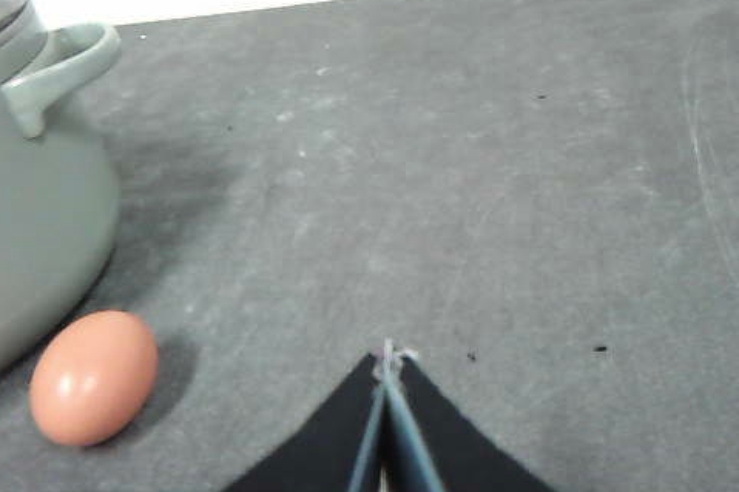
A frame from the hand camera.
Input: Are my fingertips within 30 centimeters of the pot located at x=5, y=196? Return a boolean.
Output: True
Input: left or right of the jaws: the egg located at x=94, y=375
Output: Left.
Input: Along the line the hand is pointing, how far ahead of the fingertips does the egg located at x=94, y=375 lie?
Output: 11.1 centimeters.
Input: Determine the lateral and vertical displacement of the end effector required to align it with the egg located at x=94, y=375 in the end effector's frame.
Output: 11.2 centimeters left and 7.3 centimeters down.
